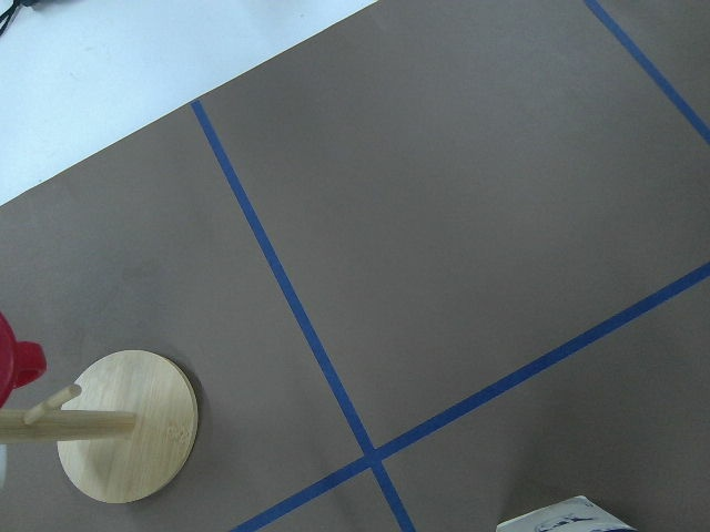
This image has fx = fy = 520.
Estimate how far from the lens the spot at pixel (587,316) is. 43.4 centimetres
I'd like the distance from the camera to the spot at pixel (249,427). 44.5 centimetres
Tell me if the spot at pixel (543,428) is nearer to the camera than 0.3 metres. nope
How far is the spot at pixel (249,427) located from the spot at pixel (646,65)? 49.6 centimetres
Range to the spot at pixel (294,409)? 44.4 centimetres
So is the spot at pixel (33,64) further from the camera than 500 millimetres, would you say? yep
